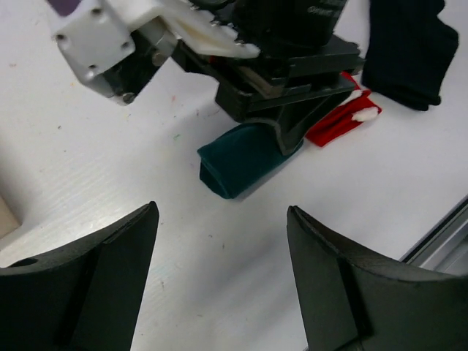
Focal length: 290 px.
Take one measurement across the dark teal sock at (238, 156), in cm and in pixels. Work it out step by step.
Physical span: about 5.1 cm
Endpoints: (223, 134), (257, 181)
Span in pixels = sqrt((257 - 223)^2 + (181 - 134)^2) = 58 px
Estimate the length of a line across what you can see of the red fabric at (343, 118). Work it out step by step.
Physical span: about 7.4 cm
Endpoints: (309, 140), (371, 101)
Span in pixels = sqrt((371 - 309)^2 + (140 - 101)^2) = 73 px
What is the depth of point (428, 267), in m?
0.264
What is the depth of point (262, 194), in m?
0.262
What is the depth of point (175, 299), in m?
0.234
